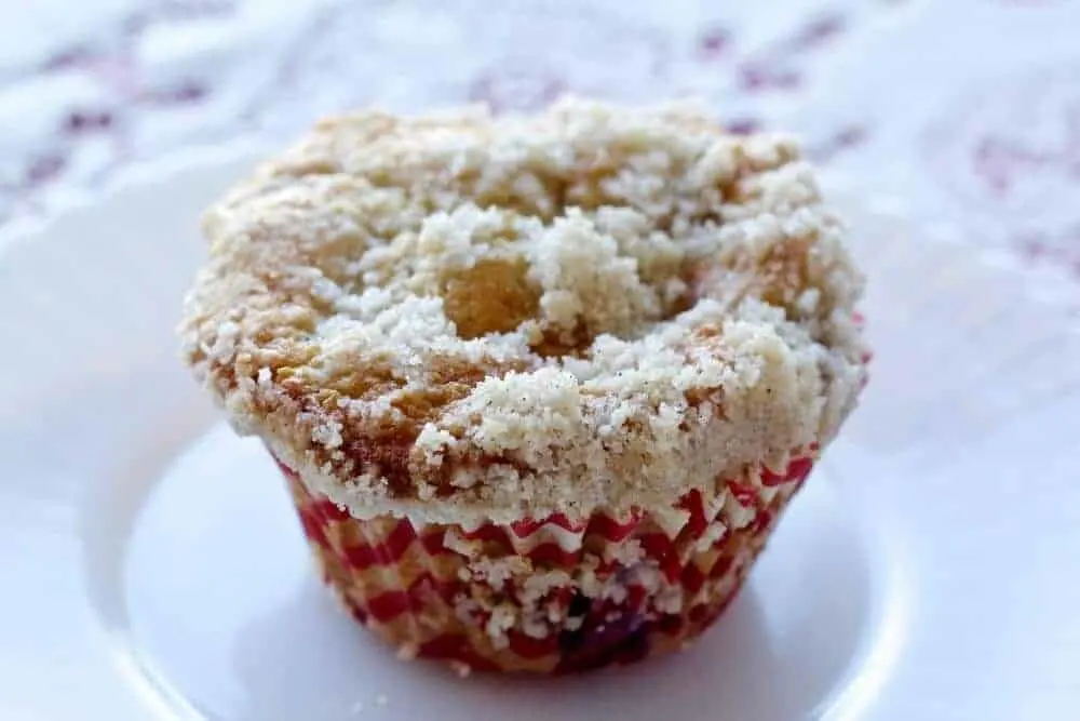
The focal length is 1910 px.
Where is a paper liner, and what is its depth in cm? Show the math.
Position in the image: (547, 575)
Edges: (339, 592), (754, 558)
Size in pixels = √((754 - 339)² + (592 - 558)²) = 416 px
Real size ≈ 4.9 cm
Depth = focal length × real size / size in pixels = 1910 × 4.9 / 416 = 22.5 cm
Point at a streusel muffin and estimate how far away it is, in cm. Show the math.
Position in the image: (532, 366)
Edges: (187, 339), (856, 394)
Size in pixels = √((856 - 187)² + (394 - 339)²) = 671 px
Real size ≈ 7.8 cm
Depth = focal length × real size / size in pixels = 1910 × 7.8 / 671 = 22.2 cm
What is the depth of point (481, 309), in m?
0.221
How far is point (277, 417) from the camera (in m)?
0.211
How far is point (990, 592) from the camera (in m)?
0.238
